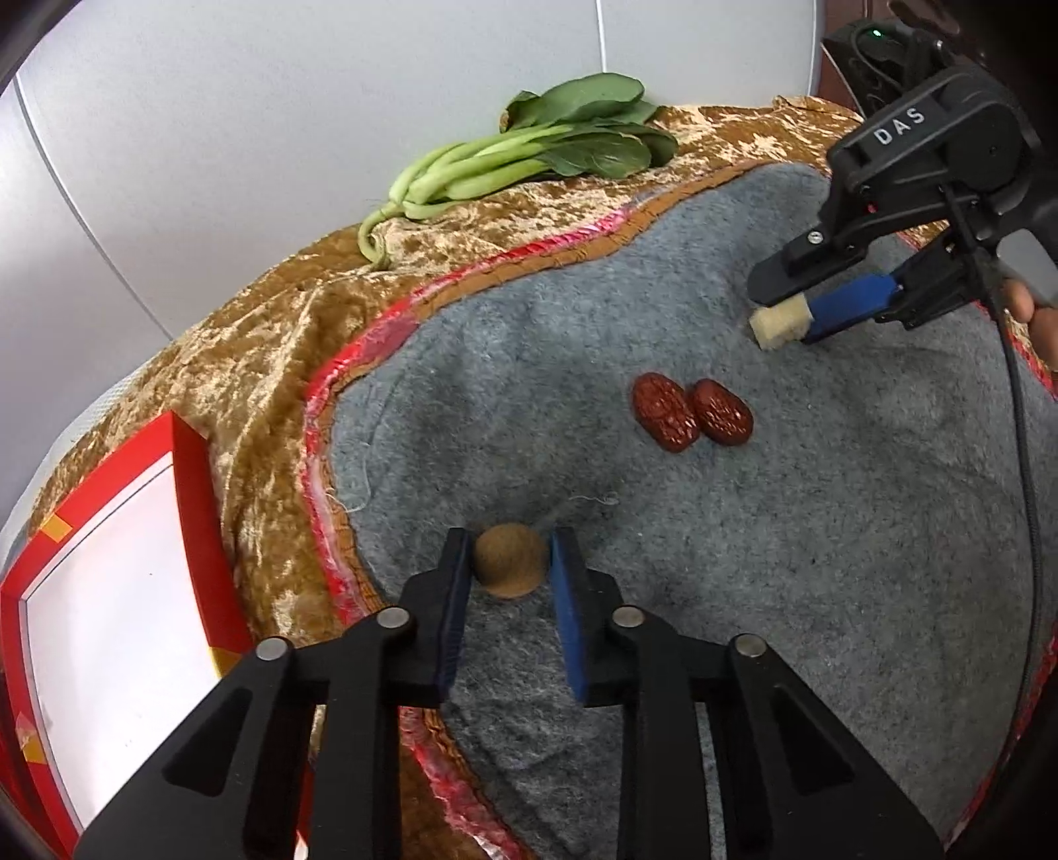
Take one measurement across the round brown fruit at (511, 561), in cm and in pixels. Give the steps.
Real span: about 2.3 cm
Opposite edges: (511, 522), (511, 599)
Span in pixels = 599 - 522 = 77 px
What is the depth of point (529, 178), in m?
0.237
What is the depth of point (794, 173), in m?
0.192
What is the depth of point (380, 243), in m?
0.226
